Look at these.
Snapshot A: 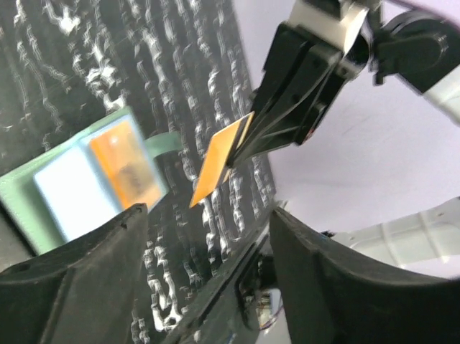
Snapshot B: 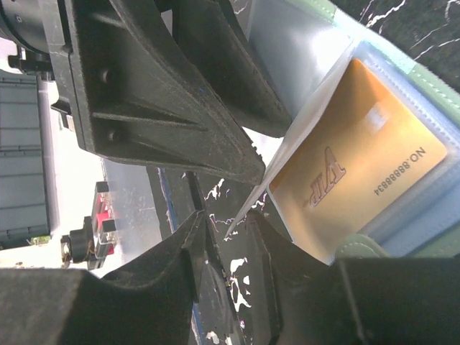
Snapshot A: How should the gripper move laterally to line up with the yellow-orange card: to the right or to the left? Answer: left
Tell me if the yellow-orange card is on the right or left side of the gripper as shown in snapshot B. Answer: right
